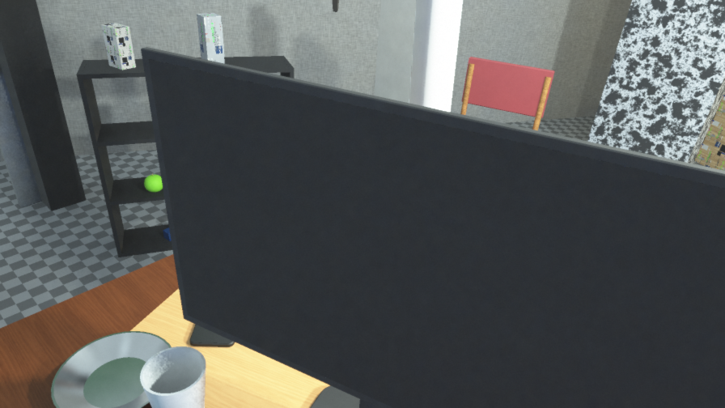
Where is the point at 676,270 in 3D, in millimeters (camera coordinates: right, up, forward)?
(222, -47, 349)

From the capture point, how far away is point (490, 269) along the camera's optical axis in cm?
41.6

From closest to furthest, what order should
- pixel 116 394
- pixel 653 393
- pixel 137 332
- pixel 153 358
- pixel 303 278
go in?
pixel 653 393, pixel 303 278, pixel 153 358, pixel 116 394, pixel 137 332

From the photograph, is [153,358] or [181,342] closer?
[153,358]

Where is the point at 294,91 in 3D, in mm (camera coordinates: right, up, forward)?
(-59, 97, 425)

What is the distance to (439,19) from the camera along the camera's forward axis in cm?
88.9

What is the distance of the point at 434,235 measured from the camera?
0.426 m

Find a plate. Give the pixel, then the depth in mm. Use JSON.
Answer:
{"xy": [107, 372], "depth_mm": 716}

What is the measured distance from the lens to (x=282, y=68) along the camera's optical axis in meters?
2.107

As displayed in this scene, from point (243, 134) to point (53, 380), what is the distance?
18.96 inches

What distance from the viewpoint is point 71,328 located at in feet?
2.594

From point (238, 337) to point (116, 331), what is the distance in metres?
0.294

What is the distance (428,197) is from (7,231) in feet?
8.794

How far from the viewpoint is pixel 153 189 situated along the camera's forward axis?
2.199m

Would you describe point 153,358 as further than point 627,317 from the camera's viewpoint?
Yes

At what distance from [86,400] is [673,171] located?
2.419 feet

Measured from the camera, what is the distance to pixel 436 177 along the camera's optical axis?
40.0 cm

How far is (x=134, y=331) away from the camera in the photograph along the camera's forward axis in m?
0.762
